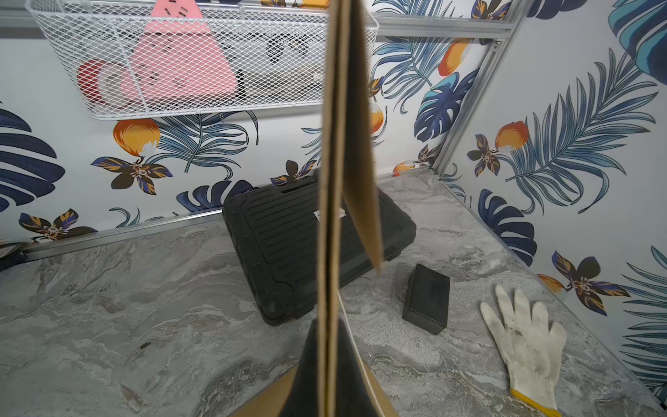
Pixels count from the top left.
From the lens, the spot at (x=434, y=265) is about 57.3 centimetres away.
Measured from the camera, the spot at (x=168, y=359) is 38.5 centimetres away.
The distance from the camera to the spot at (x=285, y=356) is 41.0 centimetres.
The depth of the spot at (x=202, y=69) is 27.5 centimetres.
Comparing the spot at (x=445, y=287) with the spot at (x=471, y=249), the nearer to the camera is the spot at (x=445, y=287).
The real-world distance between the spot at (x=387, y=274) and the spot at (x=445, y=287) is approximately 11.7 centimetres.
